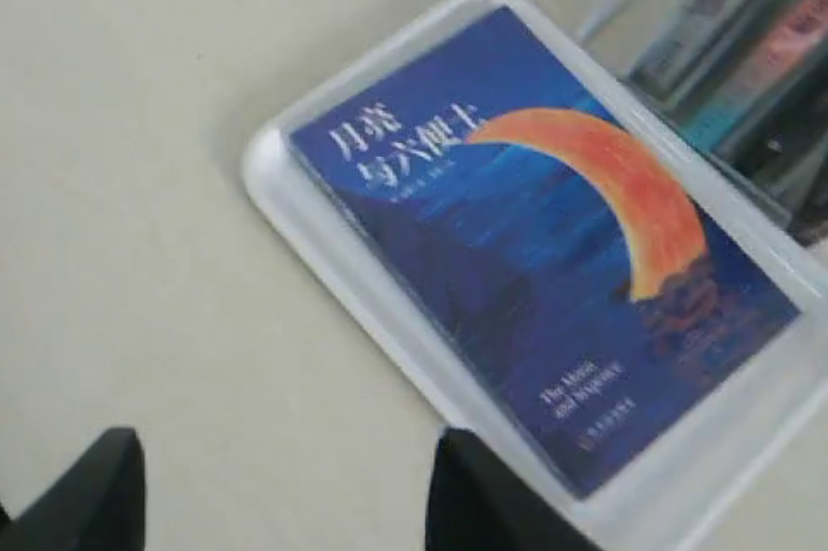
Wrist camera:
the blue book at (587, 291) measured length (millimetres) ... 213
